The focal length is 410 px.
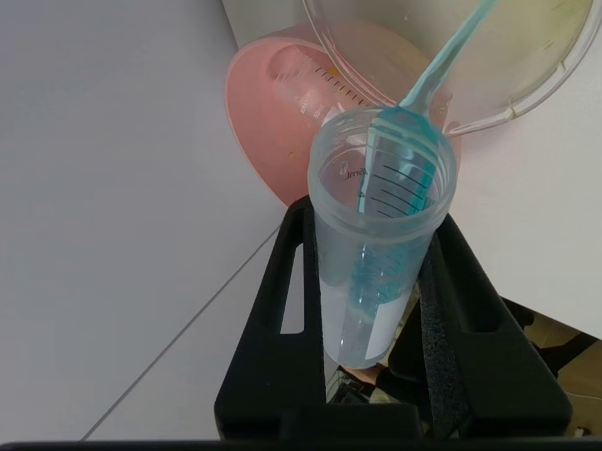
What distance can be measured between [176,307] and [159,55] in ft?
0.71

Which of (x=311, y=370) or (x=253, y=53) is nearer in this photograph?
(x=311, y=370)

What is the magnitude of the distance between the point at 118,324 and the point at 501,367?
1.082 feet

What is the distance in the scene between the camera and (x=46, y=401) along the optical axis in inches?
12.42

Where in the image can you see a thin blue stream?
(443,68)

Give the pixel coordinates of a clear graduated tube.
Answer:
(310, 81)

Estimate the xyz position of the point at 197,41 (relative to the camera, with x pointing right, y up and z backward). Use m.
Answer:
(-0.074, 0.134, -0.298)

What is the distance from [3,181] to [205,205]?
149 mm

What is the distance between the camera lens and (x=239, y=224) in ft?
1.33

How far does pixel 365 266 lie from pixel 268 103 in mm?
187

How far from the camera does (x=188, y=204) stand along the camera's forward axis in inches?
13.68

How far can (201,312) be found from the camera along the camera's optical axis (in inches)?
16.15

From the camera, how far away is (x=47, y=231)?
269 millimetres

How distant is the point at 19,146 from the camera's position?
0.786 feet

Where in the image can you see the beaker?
(498, 75)

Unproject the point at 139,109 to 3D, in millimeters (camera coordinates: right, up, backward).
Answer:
(-110, 80, -284)

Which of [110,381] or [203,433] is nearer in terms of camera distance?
[110,381]

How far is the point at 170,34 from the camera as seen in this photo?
281mm

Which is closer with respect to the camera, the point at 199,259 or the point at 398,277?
the point at 398,277

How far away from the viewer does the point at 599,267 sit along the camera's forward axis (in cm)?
25.4

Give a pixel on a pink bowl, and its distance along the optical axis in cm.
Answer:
(267,113), 27.2 cm
